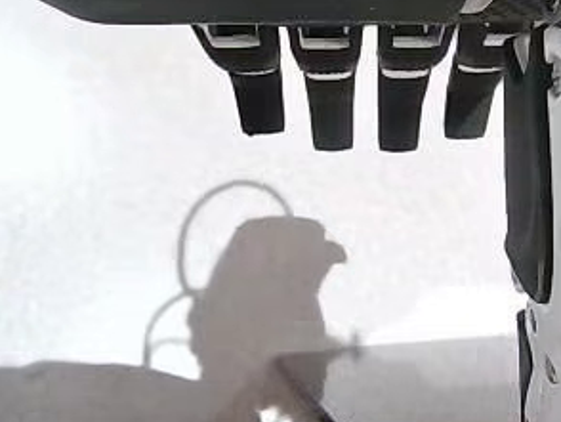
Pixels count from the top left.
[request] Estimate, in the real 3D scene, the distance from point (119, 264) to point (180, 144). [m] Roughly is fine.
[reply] About 0.12 meters.
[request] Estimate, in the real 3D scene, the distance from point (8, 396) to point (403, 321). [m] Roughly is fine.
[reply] About 0.32 meters.
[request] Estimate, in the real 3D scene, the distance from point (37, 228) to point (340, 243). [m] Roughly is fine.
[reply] About 0.25 meters.
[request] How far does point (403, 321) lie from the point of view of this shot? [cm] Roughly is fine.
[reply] About 56 centimeters.
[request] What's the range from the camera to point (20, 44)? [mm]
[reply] About 573 millimeters.
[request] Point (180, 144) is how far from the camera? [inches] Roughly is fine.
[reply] About 22 inches.
